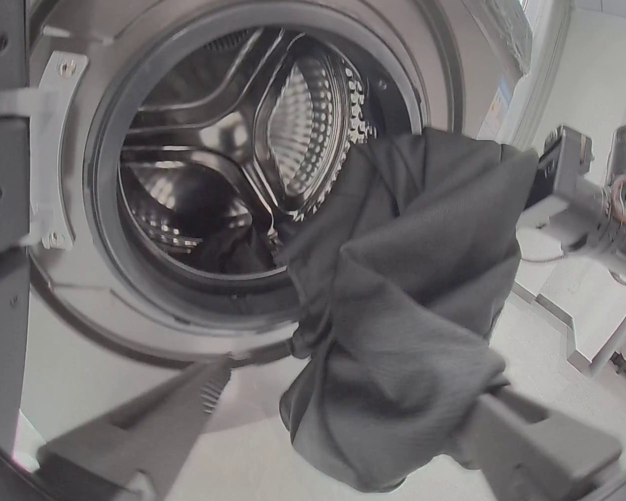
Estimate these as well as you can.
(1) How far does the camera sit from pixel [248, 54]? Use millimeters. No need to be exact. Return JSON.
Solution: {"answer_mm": 355}
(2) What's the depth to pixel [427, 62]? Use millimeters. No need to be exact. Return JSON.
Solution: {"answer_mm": 199}
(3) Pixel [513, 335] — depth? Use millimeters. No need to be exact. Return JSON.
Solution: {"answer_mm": 1218}
